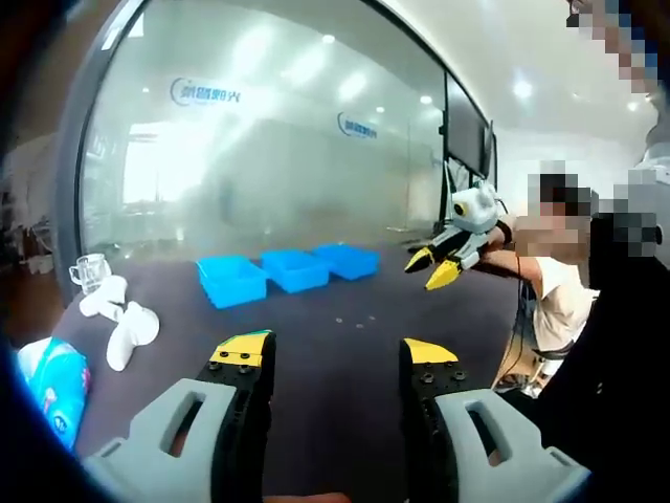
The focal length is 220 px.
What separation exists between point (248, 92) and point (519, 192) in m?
3.41

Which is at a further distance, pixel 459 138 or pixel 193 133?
pixel 459 138

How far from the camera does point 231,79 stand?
502mm

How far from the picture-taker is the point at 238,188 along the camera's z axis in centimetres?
62.6

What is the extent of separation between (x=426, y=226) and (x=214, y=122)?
4.464 ft

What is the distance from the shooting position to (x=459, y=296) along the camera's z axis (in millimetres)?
468

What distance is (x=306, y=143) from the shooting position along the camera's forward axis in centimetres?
74.5

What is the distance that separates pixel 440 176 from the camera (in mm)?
1465

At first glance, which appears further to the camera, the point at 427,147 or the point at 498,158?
the point at 498,158

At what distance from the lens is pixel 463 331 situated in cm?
31.8

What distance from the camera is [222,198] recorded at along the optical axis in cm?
59.9

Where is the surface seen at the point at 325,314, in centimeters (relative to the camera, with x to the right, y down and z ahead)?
(-2.7, 12.7, 38.0)

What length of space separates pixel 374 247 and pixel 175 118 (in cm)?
91.9

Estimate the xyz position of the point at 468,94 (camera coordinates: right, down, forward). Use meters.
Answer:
(1.407, -1.629, 1.717)

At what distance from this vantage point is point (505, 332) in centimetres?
29.3

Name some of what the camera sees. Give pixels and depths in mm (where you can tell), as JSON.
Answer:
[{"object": "person", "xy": [561, 293]}, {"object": "blue packet", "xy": [51, 388]}, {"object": "dark table", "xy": [314, 377], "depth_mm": 224}, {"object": "glass cup", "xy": [92, 271]}]

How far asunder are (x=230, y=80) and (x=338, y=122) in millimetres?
466

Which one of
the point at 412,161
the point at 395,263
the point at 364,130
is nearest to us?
the point at 395,263
